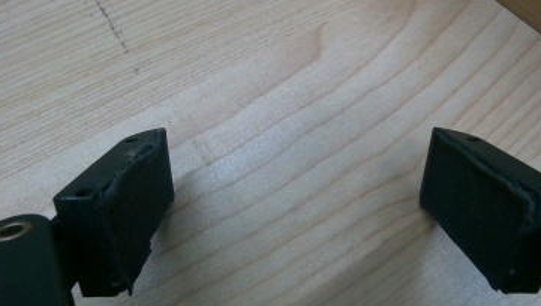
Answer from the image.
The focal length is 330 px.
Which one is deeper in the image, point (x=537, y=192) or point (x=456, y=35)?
point (x=456, y=35)
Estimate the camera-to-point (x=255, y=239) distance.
9.6cm
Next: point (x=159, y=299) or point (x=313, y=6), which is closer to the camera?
point (x=159, y=299)
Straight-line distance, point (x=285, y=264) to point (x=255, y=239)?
1.1cm
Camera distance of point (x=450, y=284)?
9.0cm
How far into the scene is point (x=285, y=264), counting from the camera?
9.3cm
